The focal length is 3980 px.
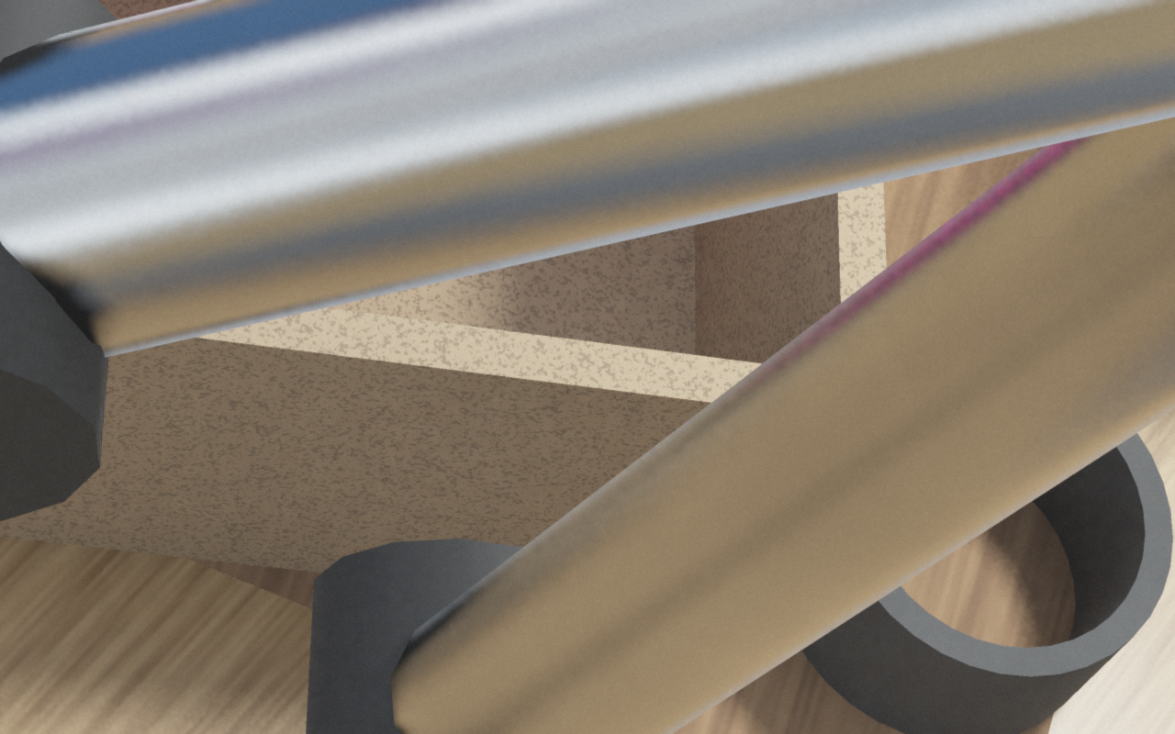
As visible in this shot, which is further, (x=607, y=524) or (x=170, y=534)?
(x=170, y=534)

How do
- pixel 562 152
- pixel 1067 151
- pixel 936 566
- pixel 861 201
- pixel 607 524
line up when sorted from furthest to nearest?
pixel 936 566 → pixel 861 201 → pixel 607 524 → pixel 1067 151 → pixel 562 152

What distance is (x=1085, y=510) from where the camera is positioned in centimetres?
104.4

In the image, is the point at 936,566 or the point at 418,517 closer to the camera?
the point at 418,517

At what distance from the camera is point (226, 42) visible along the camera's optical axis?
552mm

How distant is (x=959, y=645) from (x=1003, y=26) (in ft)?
1.563

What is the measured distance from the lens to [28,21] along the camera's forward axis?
574mm

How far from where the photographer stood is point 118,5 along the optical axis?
1051 mm

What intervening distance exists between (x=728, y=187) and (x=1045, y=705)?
1.615 ft

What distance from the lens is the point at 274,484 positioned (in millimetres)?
952

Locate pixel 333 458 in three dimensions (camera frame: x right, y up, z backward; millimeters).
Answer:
(-60, -22, -938)

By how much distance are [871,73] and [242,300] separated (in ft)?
0.318

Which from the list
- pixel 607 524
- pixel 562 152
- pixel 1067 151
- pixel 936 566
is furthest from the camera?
pixel 936 566

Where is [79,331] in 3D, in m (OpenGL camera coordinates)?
(-0.072, 0.005, -0.565)

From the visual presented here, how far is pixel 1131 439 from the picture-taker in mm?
1023

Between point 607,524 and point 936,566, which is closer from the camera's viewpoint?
point 607,524

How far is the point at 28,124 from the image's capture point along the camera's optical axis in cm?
55.7

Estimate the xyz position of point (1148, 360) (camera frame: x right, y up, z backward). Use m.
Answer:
(0.087, 0.001, -0.616)

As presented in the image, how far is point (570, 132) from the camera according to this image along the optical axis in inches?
21.15

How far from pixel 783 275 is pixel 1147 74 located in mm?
457

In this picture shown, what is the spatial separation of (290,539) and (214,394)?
82 mm

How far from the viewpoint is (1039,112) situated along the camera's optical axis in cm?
53.1

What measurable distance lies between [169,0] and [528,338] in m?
0.201
